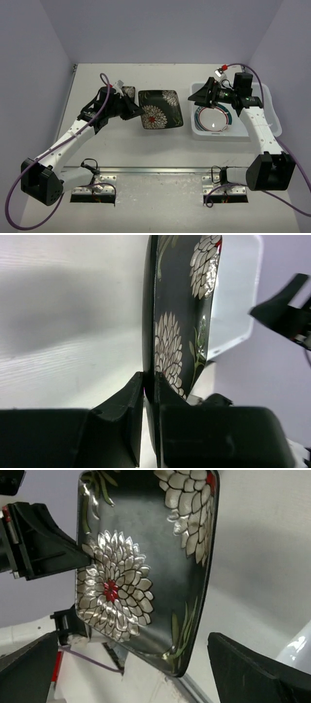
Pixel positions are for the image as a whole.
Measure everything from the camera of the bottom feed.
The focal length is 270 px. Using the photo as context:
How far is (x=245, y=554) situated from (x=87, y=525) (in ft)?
0.779

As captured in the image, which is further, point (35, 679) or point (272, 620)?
point (272, 620)

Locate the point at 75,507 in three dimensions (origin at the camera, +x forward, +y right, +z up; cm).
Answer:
(80.2, -24.6, 24.2)

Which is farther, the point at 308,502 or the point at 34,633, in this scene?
the point at 34,633

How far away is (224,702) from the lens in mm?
123

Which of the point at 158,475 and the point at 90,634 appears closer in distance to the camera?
the point at 158,475

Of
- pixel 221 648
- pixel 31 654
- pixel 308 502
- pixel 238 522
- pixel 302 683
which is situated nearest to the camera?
pixel 302 683

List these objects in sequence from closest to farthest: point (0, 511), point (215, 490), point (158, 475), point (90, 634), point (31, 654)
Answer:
1. point (31, 654)
2. point (215, 490)
3. point (158, 475)
4. point (0, 511)
5. point (90, 634)

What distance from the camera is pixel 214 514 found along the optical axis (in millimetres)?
217

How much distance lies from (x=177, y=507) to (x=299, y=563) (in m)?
0.197

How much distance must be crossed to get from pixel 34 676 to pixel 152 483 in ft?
0.674

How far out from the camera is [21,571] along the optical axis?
1.081 feet

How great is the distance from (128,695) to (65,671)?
49.4 cm

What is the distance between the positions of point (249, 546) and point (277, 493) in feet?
0.258

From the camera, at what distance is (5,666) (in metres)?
0.090

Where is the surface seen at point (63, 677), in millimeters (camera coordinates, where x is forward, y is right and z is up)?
(1036, -373, -369)

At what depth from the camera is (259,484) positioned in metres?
0.404

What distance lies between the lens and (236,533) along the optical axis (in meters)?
0.429

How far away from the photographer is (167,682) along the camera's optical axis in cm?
52.7

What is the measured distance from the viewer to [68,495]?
0.777 m

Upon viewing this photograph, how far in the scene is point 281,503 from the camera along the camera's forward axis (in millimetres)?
375

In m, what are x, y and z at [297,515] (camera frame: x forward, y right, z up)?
(0.356, 0.182, 0.091)

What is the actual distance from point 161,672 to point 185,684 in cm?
6.8
